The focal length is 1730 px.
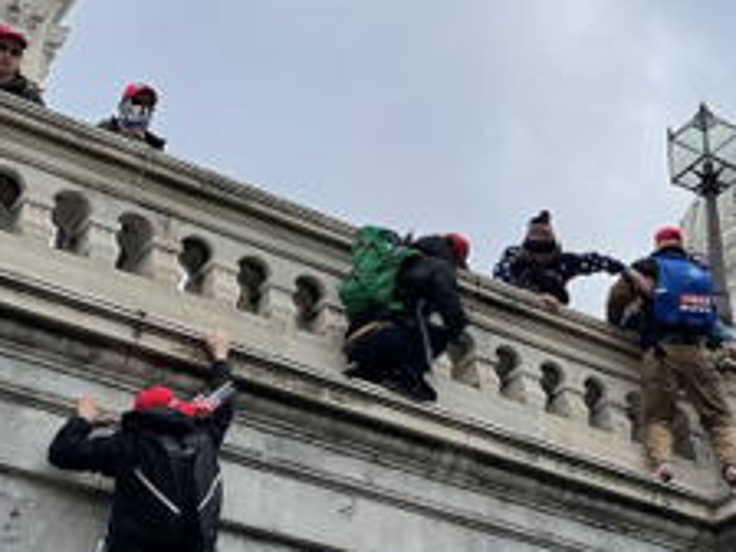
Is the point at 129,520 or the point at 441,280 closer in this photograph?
the point at 129,520

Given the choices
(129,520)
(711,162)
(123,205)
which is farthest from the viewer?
(711,162)

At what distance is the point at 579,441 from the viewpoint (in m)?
12.3

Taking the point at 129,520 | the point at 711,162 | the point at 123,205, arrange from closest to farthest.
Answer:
1. the point at 129,520
2. the point at 123,205
3. the point at 711,162

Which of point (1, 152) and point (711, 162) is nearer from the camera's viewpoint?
point (1, 152)

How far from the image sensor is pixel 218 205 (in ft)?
38.1

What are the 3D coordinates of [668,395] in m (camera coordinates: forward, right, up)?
(12.66, 2.22, -0.88)

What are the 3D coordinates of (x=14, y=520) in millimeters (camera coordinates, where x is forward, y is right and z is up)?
(9663, -1915, -1344)

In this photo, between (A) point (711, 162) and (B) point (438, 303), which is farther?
(A) point (711, 162)

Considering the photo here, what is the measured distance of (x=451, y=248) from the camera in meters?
11.9

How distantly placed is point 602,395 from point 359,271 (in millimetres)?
2388

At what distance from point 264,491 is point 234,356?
0.83 metres

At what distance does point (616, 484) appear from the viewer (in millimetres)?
11710

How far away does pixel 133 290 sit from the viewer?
10970 mm

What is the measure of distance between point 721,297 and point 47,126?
249 inches

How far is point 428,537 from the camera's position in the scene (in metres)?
11.0

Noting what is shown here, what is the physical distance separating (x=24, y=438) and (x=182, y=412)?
0.92 metres

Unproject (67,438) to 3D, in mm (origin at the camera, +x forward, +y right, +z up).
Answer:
(9705, -1635, -900)

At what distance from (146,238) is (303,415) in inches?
61.5

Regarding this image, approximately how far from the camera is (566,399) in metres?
12.6

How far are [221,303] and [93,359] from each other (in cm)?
114

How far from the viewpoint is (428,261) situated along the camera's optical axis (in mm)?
11417

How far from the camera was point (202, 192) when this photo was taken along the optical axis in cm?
1154
